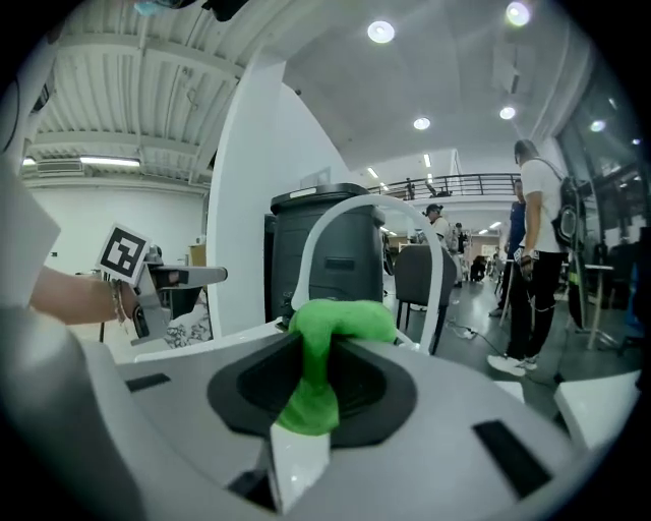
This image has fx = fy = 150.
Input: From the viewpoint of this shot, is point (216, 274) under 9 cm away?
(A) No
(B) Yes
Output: A
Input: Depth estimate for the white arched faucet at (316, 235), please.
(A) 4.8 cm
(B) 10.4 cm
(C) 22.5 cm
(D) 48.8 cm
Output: C
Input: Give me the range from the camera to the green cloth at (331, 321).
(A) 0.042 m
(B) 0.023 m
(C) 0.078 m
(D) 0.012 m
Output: C
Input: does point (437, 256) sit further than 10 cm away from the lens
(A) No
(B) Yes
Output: B
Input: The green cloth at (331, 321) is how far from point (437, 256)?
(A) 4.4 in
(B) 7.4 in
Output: B
